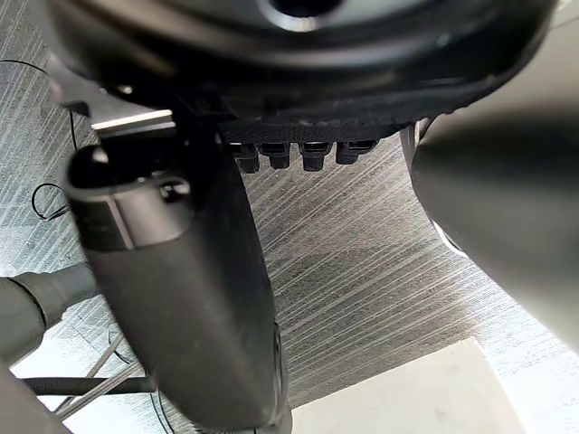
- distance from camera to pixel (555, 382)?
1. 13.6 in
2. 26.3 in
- 2.
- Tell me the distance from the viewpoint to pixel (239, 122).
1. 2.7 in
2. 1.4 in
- 1.
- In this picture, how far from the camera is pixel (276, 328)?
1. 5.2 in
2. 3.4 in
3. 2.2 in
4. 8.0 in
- 2.
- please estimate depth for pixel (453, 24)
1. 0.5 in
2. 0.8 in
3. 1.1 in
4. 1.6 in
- 4.
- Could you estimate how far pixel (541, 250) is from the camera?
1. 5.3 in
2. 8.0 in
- 1.
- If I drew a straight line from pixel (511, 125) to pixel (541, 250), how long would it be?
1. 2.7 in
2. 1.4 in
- 1.
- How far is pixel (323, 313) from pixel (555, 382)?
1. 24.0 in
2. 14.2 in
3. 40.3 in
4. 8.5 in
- 1.
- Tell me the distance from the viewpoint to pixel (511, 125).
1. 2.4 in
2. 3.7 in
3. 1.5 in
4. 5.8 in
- 4.
